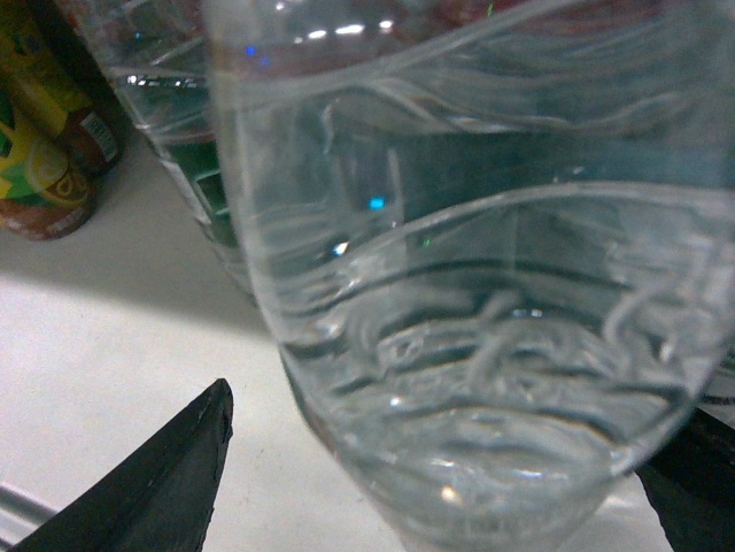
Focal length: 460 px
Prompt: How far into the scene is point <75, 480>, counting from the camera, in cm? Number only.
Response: 21.9

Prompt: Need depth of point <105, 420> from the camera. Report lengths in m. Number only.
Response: 0.237

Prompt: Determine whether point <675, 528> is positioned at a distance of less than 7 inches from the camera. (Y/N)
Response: Y

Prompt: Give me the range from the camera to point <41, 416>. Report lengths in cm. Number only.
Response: 24.5

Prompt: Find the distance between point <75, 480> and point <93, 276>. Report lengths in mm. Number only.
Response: 142

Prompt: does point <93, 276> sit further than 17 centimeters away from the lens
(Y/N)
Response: Y

